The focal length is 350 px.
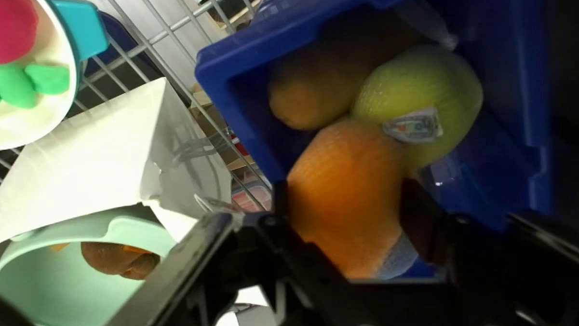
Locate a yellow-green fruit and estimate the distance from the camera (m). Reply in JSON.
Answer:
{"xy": [425, 88], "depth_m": 0.167}

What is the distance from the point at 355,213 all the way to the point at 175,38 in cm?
20.1

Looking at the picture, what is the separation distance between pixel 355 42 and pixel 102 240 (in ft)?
0.559

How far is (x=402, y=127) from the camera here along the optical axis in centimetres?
17.0

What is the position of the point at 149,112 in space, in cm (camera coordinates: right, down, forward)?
(-9.8, -3.5, 24.5)

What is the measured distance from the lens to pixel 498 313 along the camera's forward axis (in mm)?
73

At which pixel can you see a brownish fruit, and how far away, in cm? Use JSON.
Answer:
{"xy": [300, 97], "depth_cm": 17.7}

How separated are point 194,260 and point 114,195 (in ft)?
0.351

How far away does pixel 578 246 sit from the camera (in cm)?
10.0

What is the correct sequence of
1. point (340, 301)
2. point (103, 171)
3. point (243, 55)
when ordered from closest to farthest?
point (340, 301) → point (243, 55) → point (103, 171)

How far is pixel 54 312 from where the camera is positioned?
9.87 inches

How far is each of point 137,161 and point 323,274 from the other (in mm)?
153

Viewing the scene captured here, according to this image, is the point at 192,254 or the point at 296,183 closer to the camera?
the point at 192,254

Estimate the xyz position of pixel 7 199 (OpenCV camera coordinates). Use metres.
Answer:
(-0.185, 0.024, 0.230)

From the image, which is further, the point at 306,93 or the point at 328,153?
the point at 306,93

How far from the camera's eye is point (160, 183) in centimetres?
19.8

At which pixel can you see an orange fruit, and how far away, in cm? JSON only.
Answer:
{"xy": [348, 184], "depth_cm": 14.9}

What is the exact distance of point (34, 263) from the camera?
0.232 meters

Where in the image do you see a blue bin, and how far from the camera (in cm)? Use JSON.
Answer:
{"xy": [246, 64], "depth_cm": 14.5}

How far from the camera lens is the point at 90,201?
18.5 centimetres

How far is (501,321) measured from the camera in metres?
0.071
